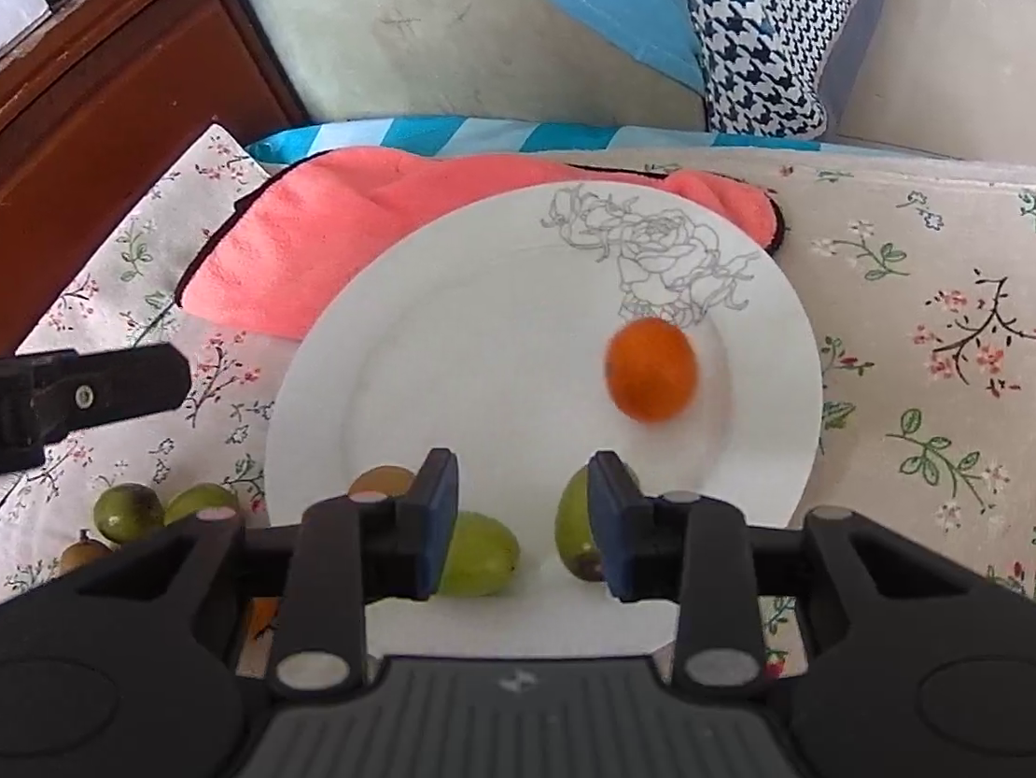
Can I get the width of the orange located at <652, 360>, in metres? around 0.030 metres
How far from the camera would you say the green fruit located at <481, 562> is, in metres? around 0.195 metres
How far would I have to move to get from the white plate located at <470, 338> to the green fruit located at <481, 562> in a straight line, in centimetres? around 10.6 centimetres
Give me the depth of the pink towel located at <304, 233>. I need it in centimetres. around 34.3 centimetres
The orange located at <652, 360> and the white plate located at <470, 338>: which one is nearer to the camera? the orange
